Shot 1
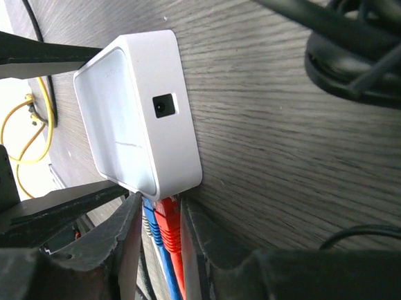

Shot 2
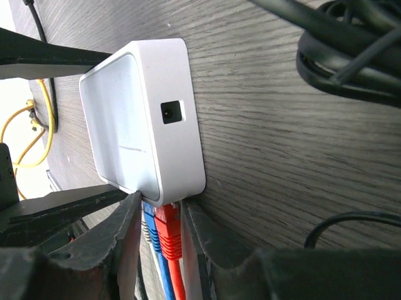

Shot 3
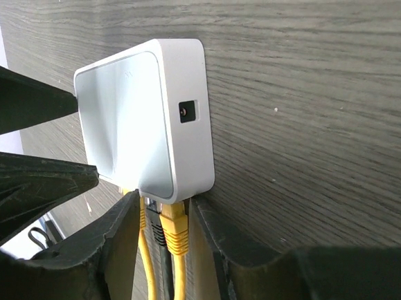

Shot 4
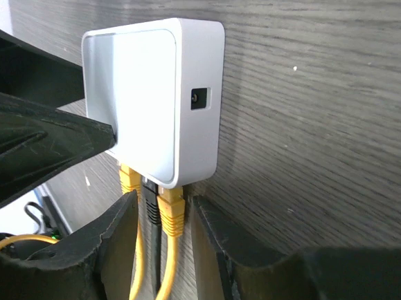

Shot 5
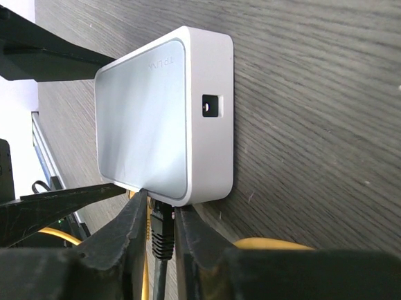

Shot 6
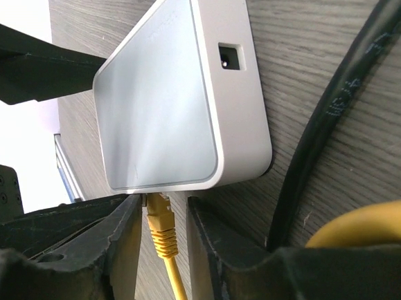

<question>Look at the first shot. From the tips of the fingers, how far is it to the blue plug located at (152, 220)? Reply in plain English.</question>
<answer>Straight-line range from the fingertips to the blue plug located at (152, 220): 1.5 centimetres.</answer>
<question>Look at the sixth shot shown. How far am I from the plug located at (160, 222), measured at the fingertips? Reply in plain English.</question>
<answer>From the fingertips, the distance to the plug located at (160, 222) comes to 1.2 centimetres.</answer>
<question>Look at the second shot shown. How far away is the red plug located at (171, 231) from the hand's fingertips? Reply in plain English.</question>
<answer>The distance from the fingertips to the red plug located at (171, 231) is 1.6 centimetres.</answer>
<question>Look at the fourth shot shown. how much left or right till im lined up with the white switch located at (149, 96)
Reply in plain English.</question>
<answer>Compared with the fingertips, the white switch located at (149, 96) sits off to the side by 0.4 centimetres to the left.</answer>
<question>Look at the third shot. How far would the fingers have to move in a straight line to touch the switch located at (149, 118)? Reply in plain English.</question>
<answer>From the fingertips, the distance to the switch located at (149, 118) comes to 4.4 centimetres.</answer>
